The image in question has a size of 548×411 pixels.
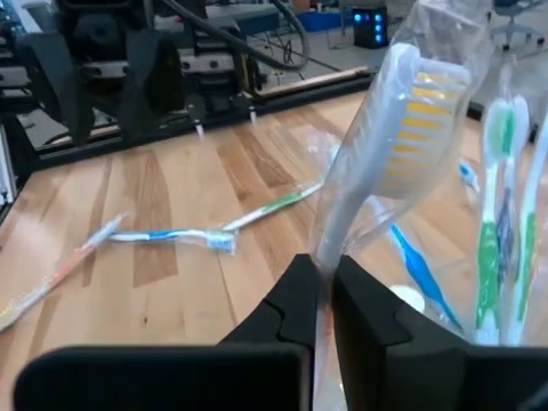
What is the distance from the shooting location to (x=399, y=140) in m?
0.085

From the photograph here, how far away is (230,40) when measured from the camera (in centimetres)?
26.8

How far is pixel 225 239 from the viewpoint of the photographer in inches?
15.84

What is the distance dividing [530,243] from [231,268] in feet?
0.857

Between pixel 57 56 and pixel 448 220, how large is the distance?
14.56 inches

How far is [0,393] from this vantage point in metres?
0.295

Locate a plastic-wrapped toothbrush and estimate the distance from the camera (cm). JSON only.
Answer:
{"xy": [402, 127], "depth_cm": 8.4}

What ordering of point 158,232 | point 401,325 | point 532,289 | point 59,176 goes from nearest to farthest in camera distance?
1. point 401,325
2. point 532,289
3. point 158,232
4. point 59,176

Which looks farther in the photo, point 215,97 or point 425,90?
point 215,97

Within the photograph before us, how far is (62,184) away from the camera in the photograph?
615mm

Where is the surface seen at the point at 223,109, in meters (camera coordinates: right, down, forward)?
(-0.099, -0.190, 0.736)

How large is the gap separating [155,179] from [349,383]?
1.773 ft

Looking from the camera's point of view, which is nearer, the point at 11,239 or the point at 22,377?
the point at 22,377

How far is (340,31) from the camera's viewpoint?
576.6 cm

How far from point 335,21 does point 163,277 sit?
6139mm

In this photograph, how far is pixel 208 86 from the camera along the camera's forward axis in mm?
288

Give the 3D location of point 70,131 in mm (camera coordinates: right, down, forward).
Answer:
(-116, -42, 215)

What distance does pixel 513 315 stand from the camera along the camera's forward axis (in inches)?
7.93
